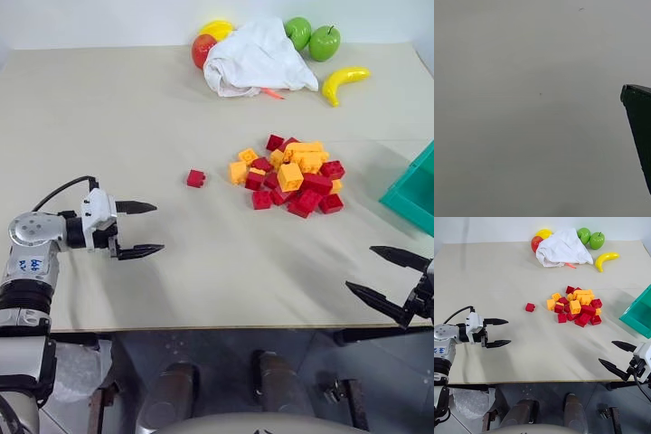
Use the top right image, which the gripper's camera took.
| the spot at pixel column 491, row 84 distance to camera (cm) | 15.3 |
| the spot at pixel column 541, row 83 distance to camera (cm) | 15.3 |
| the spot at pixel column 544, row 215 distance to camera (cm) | 11.8 |
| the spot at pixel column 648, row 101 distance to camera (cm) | 9.6 |
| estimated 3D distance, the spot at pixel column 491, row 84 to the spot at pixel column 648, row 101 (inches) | 3.0 |
